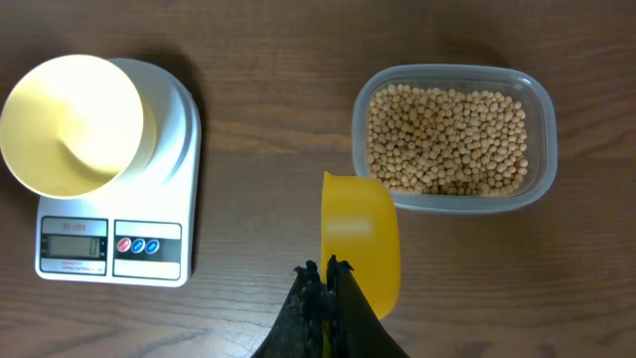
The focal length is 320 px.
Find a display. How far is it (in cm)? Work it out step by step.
Position in the image: (70, 247)
Endpoints: (47, 245), (98, 247)
Apparent size = √((98 - 47)² + (247 - 245)²) = 51 px
Real size ≈ 5.1 cm
Distance from the camera = focal length · real size / apparent size = 320 · 5.1 / 51 = 32.0 cm
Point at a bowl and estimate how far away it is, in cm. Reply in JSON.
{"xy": [78, 130], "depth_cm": 30.0}
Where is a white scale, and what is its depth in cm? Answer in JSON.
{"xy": [113, 238], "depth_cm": 31.0}
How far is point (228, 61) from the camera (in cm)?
34.9
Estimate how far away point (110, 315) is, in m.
0.320
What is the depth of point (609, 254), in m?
0.311
